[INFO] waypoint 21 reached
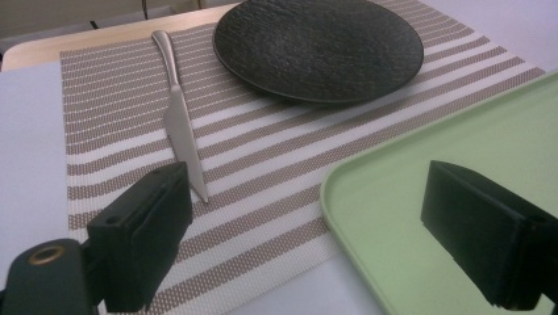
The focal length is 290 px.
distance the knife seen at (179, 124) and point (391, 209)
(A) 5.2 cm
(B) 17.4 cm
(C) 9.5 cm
(B) 17.4 cm

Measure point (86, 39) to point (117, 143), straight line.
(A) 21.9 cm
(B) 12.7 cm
(A) 21.9 cm

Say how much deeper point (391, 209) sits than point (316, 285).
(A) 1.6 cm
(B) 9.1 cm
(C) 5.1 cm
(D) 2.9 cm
(D) 2.9 cm

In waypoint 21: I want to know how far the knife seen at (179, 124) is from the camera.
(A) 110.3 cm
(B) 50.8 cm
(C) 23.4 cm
(C) 23.4 cm

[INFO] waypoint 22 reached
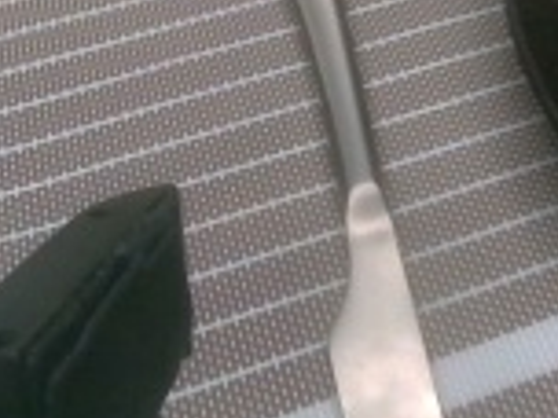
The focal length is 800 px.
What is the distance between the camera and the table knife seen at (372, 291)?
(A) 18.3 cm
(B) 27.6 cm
(A) 18.3 cm

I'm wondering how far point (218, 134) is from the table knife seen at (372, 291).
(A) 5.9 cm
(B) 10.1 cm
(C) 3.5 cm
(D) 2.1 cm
(A) 5.9 cm

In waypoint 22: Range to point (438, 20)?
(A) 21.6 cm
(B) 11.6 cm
(A) 21.6 cm

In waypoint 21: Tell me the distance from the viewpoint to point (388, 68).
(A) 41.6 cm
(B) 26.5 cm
(B) 26.5 cm

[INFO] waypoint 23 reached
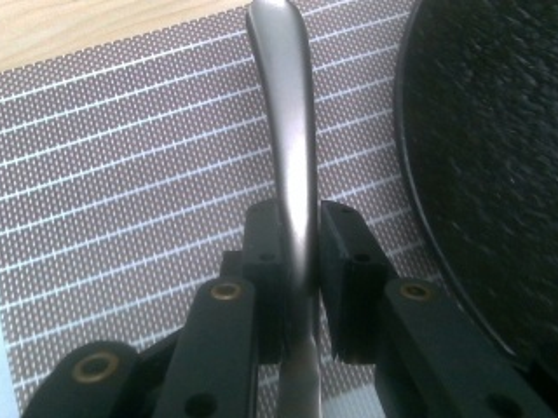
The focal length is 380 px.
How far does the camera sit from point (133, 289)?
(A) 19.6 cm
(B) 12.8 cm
(B) 12.8 cm

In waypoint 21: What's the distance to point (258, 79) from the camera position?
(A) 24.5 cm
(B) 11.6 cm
(A) 24.5 cm

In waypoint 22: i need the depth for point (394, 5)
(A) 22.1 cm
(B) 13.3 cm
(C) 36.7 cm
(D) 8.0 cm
(A) 22.1 cm

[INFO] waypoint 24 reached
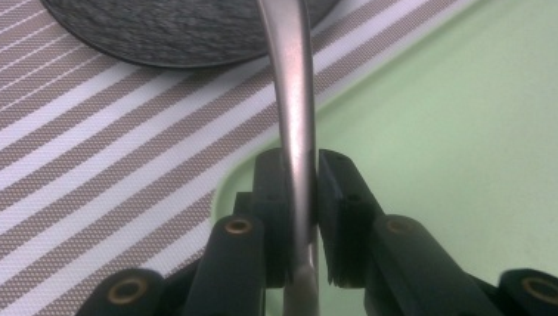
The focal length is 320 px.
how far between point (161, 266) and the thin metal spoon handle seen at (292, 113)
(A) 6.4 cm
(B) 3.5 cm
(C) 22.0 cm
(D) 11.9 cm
(D) 11.9 cm

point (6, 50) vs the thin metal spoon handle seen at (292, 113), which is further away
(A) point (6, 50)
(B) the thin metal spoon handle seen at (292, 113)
(A) point (6, 50)

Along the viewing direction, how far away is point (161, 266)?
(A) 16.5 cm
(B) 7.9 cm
(A) 16.5 cm

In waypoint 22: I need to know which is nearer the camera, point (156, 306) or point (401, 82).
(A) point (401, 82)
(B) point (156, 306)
(B) point (156, 306)

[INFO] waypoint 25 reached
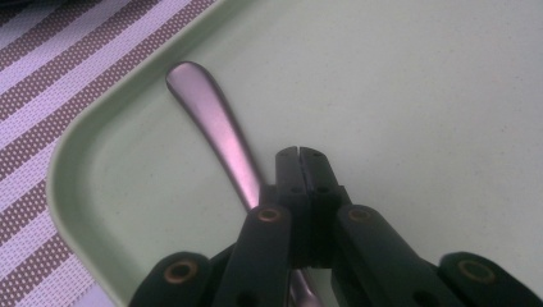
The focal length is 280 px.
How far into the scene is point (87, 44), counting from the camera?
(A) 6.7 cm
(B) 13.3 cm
(B) 13.3 cm

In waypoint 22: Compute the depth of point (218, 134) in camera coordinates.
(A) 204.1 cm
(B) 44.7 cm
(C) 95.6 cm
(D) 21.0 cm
(D) 21.0 cm

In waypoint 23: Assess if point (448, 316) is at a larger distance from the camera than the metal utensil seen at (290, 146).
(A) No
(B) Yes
(A) No

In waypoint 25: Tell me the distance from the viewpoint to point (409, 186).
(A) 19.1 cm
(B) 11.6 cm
(B) 11.6 cm

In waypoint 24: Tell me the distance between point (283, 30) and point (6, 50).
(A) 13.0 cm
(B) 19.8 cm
(B) 19.8 cm

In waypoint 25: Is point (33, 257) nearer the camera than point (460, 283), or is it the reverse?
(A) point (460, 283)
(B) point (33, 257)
(A) point (460, 283)

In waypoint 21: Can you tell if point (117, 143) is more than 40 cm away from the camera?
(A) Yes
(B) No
(B) No

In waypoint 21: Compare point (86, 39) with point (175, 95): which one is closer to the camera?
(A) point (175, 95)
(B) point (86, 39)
(A) point (175, 95)

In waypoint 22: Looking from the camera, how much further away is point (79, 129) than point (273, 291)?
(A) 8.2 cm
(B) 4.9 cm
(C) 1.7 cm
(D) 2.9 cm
(D) 2.9 cm

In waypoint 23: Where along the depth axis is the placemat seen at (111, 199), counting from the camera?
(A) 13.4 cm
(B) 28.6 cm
(A) 13.4 cm

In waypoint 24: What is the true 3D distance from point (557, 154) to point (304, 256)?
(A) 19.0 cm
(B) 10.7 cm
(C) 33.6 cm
(A) 19.0 cm

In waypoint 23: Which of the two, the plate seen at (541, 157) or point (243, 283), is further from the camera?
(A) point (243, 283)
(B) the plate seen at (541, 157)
(B) the plate seen at (541, 157)

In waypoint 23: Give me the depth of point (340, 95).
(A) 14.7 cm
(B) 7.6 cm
(A) 14.7 cm

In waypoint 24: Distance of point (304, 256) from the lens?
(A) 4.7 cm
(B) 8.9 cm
(B) 8.9 cm

